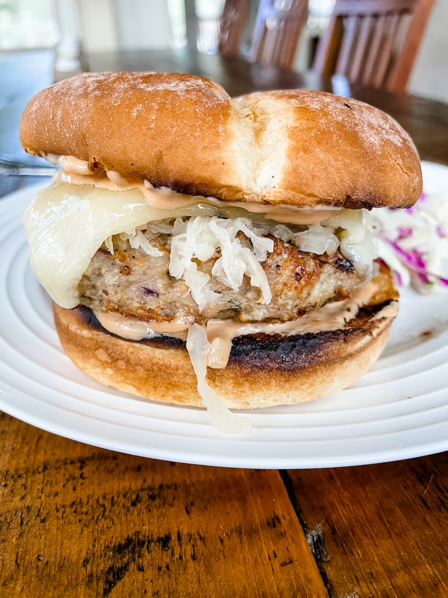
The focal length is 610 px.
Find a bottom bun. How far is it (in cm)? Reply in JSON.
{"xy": [245, 366], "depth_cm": 17.9}
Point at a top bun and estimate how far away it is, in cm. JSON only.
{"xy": [229, 141], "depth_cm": 16.3}
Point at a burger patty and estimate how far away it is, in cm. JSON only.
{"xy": [175, 297], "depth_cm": 18.4}
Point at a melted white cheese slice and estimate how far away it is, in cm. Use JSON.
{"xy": [85, 231], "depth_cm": 17.8}
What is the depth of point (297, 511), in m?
0.156
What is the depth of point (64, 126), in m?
0.176
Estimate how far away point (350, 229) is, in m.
0.194
